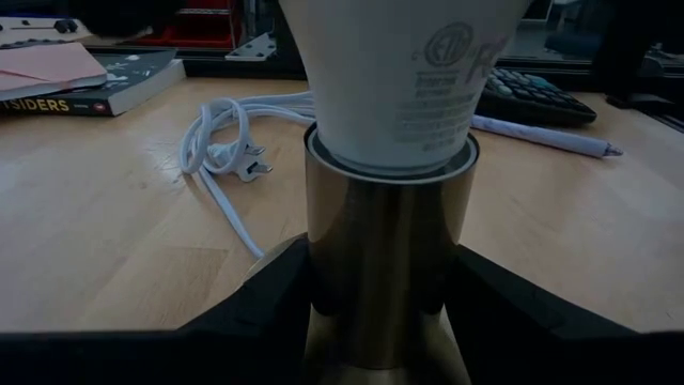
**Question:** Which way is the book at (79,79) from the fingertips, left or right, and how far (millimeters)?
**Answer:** 243 left

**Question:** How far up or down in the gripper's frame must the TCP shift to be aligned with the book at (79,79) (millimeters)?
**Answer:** 48 up

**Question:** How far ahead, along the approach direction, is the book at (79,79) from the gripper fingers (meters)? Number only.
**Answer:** 0.219

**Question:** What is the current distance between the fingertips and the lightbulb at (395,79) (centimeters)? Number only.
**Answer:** 6.5

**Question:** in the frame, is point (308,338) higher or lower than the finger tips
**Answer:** lower

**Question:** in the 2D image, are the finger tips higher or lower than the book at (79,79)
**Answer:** lower

